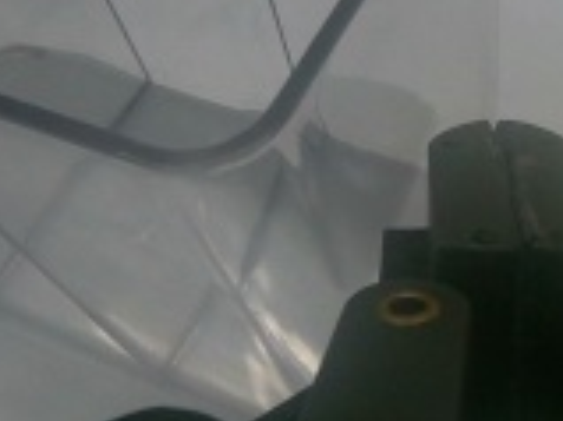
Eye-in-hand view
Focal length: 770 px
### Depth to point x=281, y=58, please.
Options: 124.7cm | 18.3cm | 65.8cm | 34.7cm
18.3cm

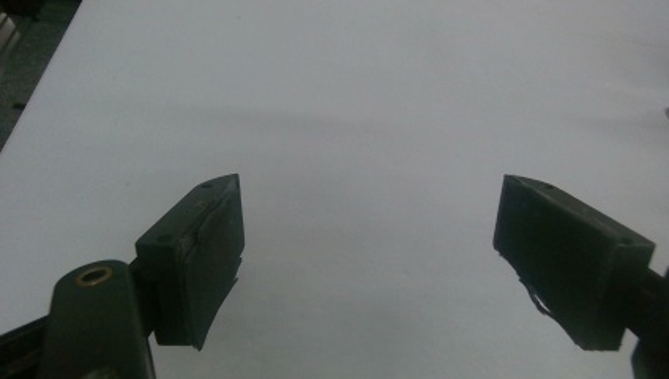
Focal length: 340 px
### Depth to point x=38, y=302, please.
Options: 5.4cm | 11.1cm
11.1cm

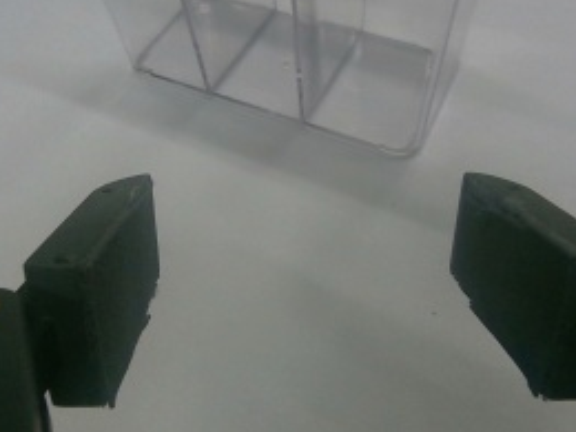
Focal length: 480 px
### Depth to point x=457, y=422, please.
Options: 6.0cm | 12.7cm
12.7cm

